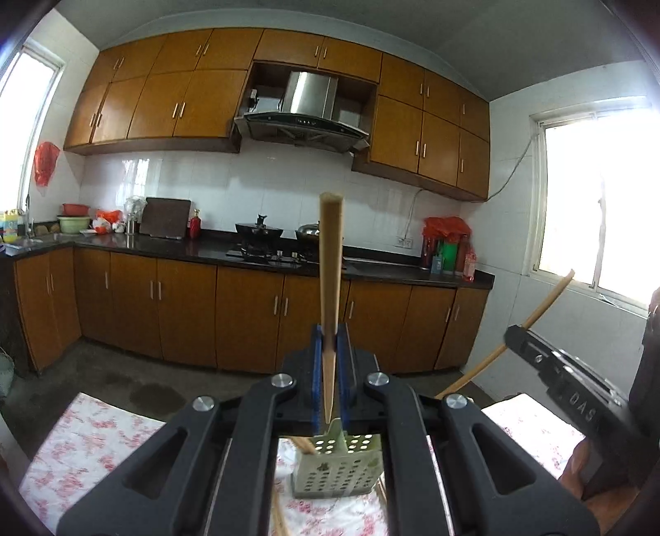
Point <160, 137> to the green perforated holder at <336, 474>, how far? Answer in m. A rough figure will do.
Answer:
Straight line: 1.9 metres.
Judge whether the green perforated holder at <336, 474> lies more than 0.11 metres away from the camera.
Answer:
Yep.
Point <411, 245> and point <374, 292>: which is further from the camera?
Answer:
My answer is point <411, 245>.
